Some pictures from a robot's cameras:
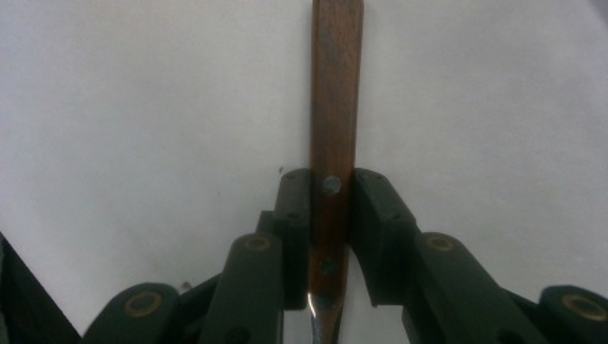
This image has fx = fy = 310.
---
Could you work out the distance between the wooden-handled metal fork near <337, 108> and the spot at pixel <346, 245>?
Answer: 1.6 inches
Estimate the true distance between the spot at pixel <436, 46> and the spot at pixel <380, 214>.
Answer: 2.8 inches
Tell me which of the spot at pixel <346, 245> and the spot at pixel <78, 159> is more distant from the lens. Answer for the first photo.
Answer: the spot at pixel <78, 159>
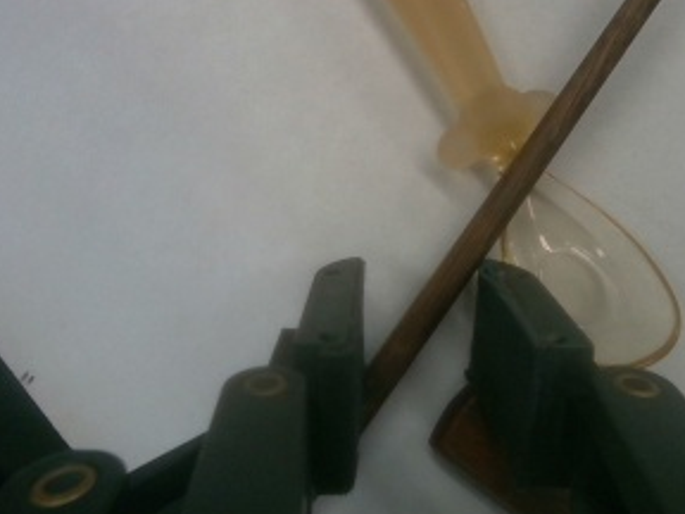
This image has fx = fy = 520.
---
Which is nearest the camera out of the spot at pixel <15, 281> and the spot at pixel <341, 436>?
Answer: the spot at pixel <341, 436>
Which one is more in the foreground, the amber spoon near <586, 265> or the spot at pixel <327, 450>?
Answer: the spot at pixel <327, 450>
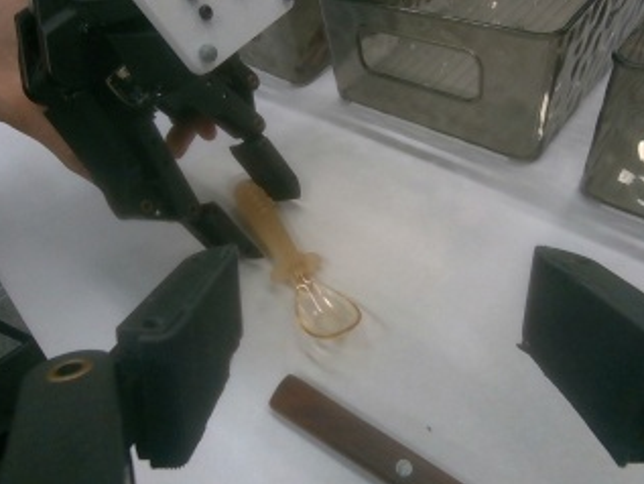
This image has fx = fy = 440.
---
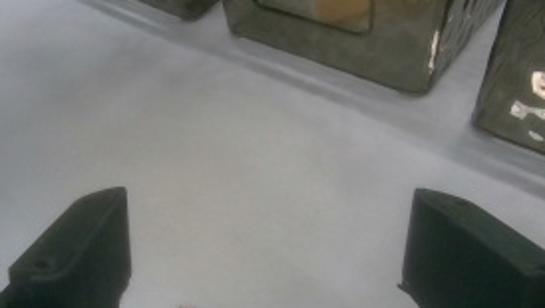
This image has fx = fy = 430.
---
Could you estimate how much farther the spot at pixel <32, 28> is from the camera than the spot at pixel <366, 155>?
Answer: 5.3 inches
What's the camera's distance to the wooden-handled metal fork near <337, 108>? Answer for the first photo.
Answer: 3.3 inches
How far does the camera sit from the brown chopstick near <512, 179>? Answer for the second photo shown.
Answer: 3.9 inches
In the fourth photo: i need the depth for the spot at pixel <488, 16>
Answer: 11.5 inches
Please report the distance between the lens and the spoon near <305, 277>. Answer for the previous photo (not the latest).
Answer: 9.0 inches
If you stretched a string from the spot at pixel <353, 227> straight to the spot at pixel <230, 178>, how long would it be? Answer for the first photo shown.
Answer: 1.9 inches
